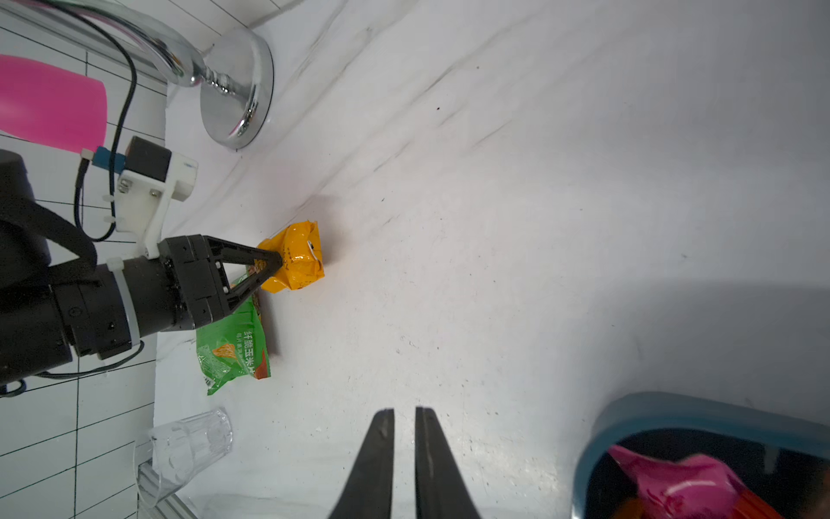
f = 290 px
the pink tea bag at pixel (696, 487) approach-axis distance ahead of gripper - 0.7 inches
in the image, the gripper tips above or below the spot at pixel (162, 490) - above
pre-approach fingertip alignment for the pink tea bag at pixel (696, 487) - right 5.5 inches and down 2.6 inches
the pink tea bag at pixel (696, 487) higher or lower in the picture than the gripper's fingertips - lower
